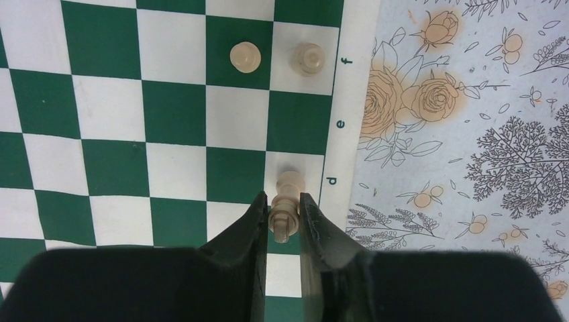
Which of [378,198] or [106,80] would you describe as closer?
[106,80]

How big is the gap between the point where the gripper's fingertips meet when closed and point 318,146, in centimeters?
4.7

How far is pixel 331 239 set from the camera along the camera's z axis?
8.5 centimetres

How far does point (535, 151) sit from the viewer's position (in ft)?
0.611

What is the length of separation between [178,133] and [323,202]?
0.101m

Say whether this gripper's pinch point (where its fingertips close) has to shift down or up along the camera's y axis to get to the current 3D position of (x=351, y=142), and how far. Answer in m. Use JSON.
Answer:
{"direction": "up", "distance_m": 0.032}

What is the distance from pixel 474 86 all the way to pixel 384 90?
55 millimetres

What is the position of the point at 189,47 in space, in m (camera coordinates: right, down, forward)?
(-0.054, -0.065, 0.160)

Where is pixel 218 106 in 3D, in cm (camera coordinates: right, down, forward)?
(-4.1, -3.4, 17.1)

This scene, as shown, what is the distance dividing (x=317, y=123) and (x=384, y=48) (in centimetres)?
5.7

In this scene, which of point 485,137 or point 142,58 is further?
point 485,137

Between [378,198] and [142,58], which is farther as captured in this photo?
[378,198]

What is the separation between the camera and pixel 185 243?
7.82 inches

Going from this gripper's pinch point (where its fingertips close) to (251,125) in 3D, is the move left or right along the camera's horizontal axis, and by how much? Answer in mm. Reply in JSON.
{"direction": "left", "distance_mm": 21}

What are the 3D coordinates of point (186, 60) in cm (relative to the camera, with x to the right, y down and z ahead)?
(-5.7, -5.9, 16.2)

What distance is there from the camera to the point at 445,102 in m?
0.175

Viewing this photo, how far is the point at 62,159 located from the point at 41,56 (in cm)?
6.0

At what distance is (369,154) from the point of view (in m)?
0.184

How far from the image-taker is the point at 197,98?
6.66 inches

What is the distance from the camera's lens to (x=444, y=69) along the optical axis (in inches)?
6.66

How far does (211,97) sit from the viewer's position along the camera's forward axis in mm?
169

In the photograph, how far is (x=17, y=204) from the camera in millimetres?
186

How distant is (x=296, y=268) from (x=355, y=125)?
0.109 metres

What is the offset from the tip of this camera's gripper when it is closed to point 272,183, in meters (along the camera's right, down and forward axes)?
(-0.008, -0.006, 0.037)

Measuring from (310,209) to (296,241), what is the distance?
9.2 centimetres
